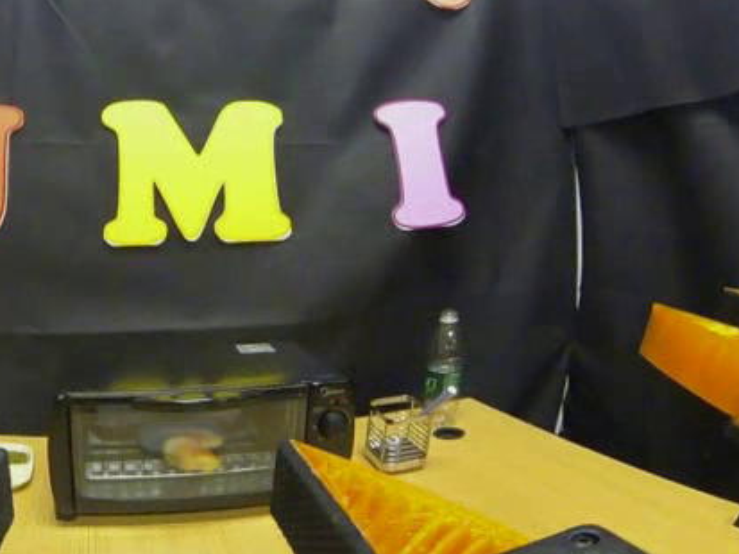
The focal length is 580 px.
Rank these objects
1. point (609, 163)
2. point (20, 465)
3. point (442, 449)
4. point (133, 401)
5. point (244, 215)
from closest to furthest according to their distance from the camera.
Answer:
1. point (133, 401)
2. point (20, 465)
3. point (442, 449)
4. point (244, 215)
5. point (609, 163)

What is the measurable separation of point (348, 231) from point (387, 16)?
0.49m

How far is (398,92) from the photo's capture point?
3.446 ft

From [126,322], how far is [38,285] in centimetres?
16.0

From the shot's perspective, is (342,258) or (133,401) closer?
(133,401)

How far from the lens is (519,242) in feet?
3.85

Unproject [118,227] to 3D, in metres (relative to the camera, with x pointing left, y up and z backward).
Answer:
(0.401, 0.088, -0.852)

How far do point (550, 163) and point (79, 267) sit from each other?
3.192ft

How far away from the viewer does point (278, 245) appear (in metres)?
0.97

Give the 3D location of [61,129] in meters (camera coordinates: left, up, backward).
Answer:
(0.491, 0.274, -0.800)

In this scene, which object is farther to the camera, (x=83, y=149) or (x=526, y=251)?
(x=526, y=251)

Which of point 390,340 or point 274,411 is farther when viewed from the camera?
point 390,340

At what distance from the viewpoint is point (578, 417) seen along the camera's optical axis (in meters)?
1.20

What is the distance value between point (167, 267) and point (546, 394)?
885 mm

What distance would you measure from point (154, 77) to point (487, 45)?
2.243 feet

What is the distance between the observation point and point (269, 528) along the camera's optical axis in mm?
563

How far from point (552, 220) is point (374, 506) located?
115.5 centimetres

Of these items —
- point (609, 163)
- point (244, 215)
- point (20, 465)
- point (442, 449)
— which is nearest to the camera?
point (20, 465)

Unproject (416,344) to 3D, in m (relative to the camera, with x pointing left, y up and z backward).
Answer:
(-0.094, -0.143, -1.087)

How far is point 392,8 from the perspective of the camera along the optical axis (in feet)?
3.38

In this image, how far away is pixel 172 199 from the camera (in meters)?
0.89

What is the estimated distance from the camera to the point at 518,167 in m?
1.17

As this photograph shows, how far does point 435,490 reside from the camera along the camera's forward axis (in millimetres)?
659
